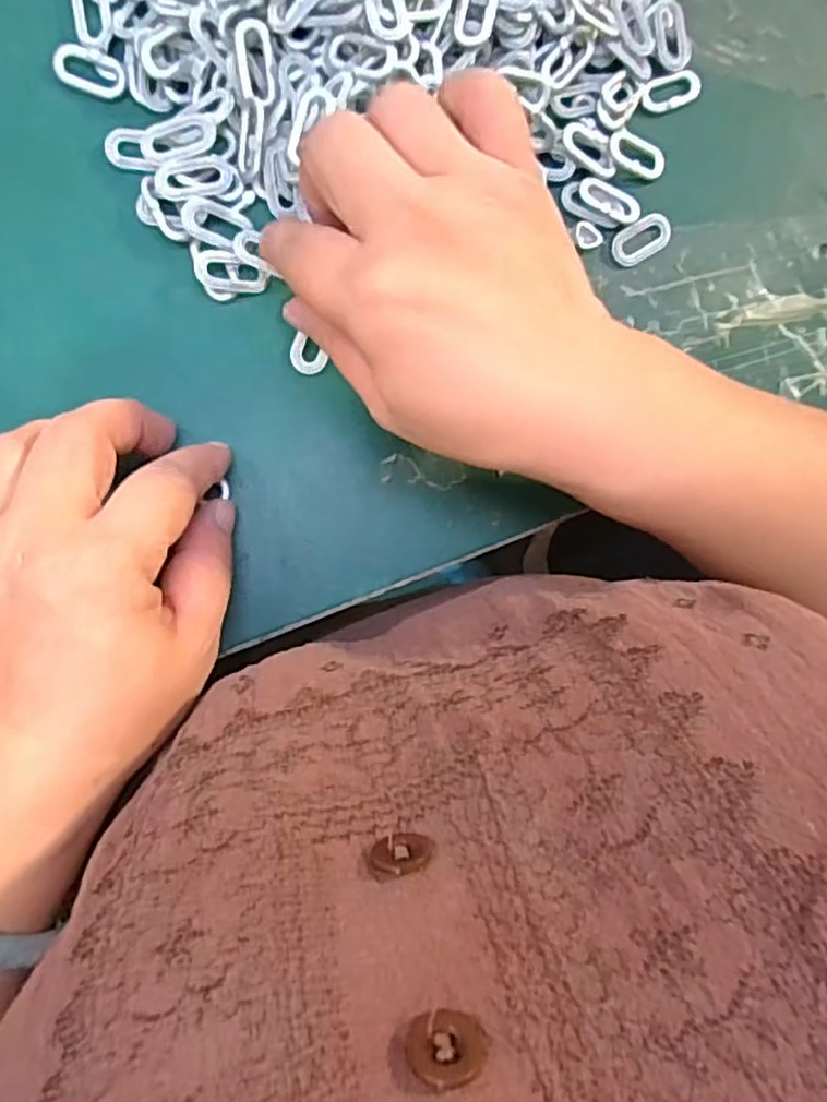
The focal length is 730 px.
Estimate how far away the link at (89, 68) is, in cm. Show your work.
Edges: (52, 57), (126, 85)
True span ≈ 2.9 cm
Span in pixels = √((126 - 52)² + (85 - 57)²) = 79 px
Depth = focal length · true span / span in pixels = 730 · 2.9 / 79 = 26.8 cm
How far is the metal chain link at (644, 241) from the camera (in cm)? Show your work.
Edges: (612, 258), (670, 223)
True span ≈ 2.7 cm
Span in pixels = √((670 - 612)² + (258 - 223)²) = 68 px
Depth = focal length · true span / span in pixels = 730 · 2.7 / 68 = 29.0 cm
